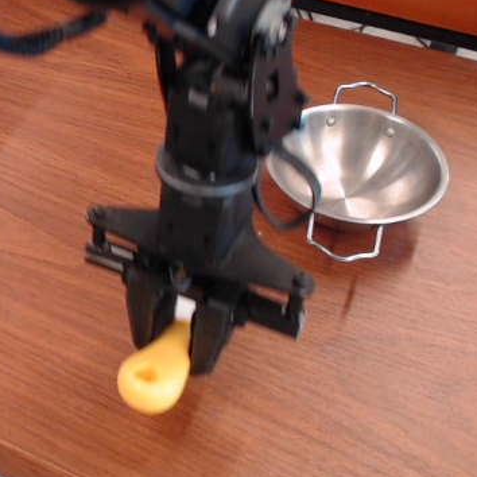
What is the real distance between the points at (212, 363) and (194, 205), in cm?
8.4
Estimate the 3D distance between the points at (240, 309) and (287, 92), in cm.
10.1
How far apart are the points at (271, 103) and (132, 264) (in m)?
0.10
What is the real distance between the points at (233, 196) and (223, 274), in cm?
4.2
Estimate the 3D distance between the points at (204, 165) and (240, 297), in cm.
6.9
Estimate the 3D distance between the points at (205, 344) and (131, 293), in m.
0.04
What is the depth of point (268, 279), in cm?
33.4
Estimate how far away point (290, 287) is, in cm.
33.1
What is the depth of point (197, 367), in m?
0.37
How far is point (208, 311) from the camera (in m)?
0.35
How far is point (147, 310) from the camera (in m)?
0.36
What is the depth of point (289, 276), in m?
0.34
